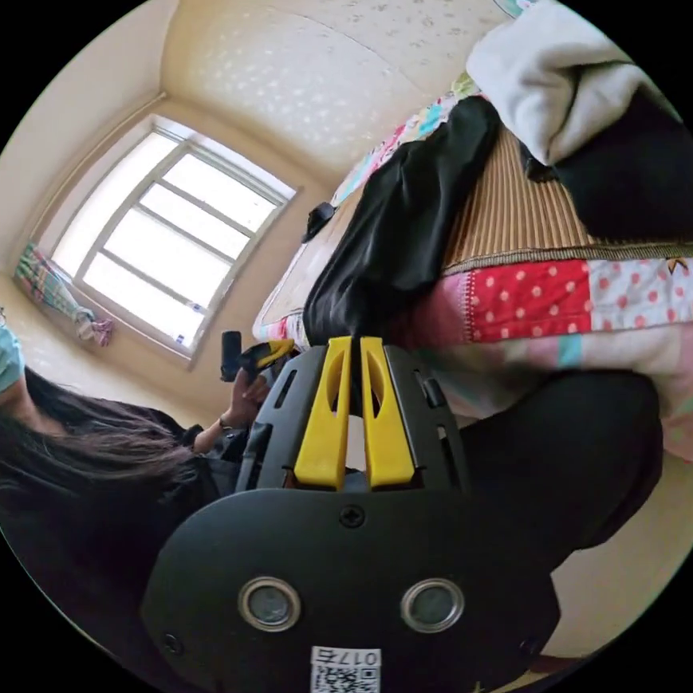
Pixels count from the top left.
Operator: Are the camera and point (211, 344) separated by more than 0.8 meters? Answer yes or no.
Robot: yes
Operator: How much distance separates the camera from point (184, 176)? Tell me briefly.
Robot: Point (184, 176) sits about 1.53 meters away.
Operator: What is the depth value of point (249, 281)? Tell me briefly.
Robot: Roughly 1.84 meters from the viewpoint.
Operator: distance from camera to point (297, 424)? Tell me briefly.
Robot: The camera is 0.07 meters from point (297, 424).
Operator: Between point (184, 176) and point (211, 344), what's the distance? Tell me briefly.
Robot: They're about 1.80 meters apart.
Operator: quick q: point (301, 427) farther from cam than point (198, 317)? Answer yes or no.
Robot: no
